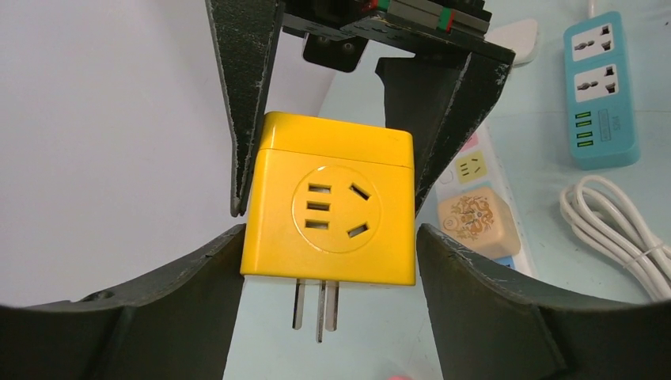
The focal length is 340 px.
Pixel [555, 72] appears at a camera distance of 39.5 centimeters.
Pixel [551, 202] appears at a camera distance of 35.3 centimeters.
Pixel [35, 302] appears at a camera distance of 48.9 centimeters.
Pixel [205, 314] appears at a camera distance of 9.5 centimeters.
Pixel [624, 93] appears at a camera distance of 31.3 centimeters.
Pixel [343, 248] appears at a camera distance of 11.3 centimeters.
